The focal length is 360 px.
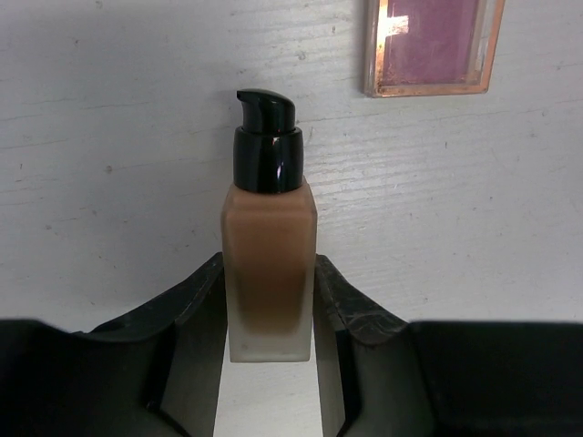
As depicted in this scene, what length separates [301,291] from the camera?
123mm

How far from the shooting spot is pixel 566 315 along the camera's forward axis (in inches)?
7.98

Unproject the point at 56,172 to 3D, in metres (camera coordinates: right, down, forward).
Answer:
(-0.082, -0.018, 0.128)

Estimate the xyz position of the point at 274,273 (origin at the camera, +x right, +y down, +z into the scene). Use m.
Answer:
(-0.003, 0.017, 0.119)

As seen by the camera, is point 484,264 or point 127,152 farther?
point 484,264

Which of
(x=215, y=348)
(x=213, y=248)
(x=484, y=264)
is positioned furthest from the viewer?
(x=484, y=264)

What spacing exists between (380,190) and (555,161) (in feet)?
0.274

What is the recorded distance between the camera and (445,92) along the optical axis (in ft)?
0.439

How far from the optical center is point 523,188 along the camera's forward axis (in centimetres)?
16.3

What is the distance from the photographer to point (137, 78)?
0.120 m

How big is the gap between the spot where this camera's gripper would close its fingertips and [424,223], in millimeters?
72

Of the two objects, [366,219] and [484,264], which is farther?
[484,264]

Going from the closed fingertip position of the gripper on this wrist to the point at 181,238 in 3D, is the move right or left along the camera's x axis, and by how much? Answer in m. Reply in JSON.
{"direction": "left", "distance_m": 0.037}

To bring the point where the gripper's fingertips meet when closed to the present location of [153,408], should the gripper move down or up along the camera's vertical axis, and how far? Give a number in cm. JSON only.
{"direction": "down", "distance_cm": 1.8}

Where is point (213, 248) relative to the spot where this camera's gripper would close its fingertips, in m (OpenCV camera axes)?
(-0.024, -0.005, 0.001)

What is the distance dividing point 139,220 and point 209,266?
0.039 m

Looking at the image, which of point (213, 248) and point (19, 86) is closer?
point (19, 86)

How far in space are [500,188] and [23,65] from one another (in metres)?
0.191

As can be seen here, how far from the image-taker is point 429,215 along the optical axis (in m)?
0.161

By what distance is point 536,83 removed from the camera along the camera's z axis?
0.470 feet

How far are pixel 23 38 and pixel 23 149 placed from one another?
0.036 metres

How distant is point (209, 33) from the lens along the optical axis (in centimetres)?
11.8

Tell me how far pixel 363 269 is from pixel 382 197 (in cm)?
3.6

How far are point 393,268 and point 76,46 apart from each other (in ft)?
0.500

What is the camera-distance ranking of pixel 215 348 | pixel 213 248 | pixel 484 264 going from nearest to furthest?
pixel 215 348 → pixel 213 248 → pixel 484 264

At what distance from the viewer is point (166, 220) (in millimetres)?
142

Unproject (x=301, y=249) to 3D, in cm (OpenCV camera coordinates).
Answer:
(0.5, 0.9, 11.6)
